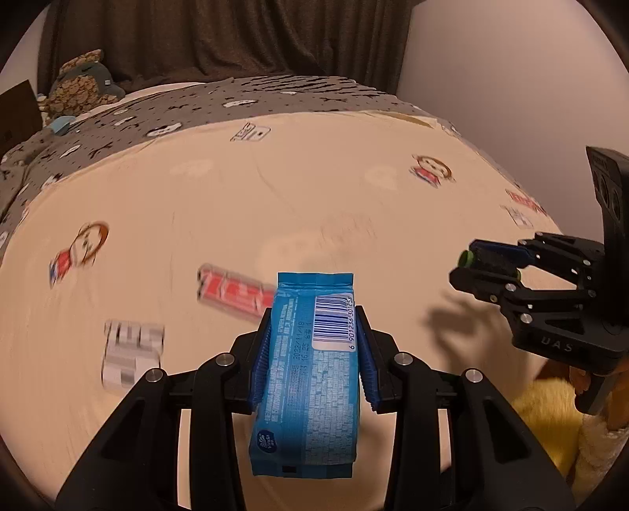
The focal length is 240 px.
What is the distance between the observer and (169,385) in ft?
0.200

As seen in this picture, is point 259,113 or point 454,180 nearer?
point 454,180

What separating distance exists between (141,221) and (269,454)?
0.951 ft

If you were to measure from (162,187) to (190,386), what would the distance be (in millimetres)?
315

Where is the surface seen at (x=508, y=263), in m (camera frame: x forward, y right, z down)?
(0.136, 0.141, 0.007)

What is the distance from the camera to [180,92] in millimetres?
705

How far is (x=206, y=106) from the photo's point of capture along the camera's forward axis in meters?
0.532

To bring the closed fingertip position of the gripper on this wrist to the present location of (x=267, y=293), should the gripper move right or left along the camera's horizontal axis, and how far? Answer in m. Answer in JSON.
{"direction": "left", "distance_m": 0.040}

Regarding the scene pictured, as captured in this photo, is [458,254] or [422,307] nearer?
[422,307]

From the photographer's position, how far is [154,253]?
213 mm

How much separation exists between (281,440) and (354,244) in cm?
20.4

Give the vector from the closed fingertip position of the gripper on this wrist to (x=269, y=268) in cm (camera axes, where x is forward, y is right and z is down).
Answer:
(8.6, -4.2, -2.1)

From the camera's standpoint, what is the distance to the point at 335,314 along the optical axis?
0.340ft

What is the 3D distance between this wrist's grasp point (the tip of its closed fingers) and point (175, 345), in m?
0.117

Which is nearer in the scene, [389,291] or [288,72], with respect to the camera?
[389,291]

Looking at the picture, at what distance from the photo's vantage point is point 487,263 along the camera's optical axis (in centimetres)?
13.5

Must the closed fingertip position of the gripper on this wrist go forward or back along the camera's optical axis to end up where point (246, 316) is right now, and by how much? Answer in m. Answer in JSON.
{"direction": "forward", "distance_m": 0.052}

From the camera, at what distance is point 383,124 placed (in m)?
0.514

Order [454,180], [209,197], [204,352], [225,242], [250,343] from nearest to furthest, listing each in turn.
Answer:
[250,343] < [204,352] < [225,242] < [209,197] < [454,180]

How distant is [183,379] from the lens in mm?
66

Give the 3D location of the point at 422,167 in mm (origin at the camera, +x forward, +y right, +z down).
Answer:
(394, 195, -157)

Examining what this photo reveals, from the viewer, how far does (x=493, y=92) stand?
0.865 meters

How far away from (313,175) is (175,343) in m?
0.270

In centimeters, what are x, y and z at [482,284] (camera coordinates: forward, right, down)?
(12.9, 10.9, 2.0)

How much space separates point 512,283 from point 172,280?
26.4 centimetres

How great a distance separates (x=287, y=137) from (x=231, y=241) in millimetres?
265

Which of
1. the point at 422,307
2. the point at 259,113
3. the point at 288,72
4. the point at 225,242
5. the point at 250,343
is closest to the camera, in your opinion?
the point at 250,343
